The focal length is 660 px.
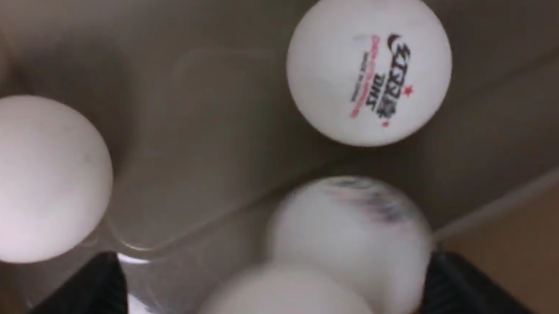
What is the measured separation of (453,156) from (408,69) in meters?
0.054

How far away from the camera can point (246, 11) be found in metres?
0.192

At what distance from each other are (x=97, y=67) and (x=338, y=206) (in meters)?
0.082

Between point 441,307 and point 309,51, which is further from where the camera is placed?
point 309,51

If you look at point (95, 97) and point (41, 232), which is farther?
point (95, 97)

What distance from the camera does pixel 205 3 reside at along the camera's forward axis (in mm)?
190

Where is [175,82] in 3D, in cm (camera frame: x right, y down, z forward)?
(-3.1, -2.2, 19.1)

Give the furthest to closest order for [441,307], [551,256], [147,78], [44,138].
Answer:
[147,78]
[551,256]
[44,138]
[441,307]

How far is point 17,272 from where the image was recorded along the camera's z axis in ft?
0.603

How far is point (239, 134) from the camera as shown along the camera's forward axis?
19.3 centimetres

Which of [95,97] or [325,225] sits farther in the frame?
[95,97]

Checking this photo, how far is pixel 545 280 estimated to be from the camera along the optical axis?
162 millimetres

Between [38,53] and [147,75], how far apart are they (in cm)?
3.1

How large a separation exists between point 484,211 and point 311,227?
0.064 meters

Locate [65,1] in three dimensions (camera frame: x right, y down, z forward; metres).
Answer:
(-0.061, -0.044, 0.185)

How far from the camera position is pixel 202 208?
19.4 centimetres

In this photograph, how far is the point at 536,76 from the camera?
0.203 meters

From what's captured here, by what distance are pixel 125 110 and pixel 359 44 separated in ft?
0.242

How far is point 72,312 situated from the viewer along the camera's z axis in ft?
0.301

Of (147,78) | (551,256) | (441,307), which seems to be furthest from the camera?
(147,78)

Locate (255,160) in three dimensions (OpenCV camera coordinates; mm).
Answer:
(-7, 1, 194)

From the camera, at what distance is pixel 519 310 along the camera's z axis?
95 mm

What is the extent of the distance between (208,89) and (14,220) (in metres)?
0.068
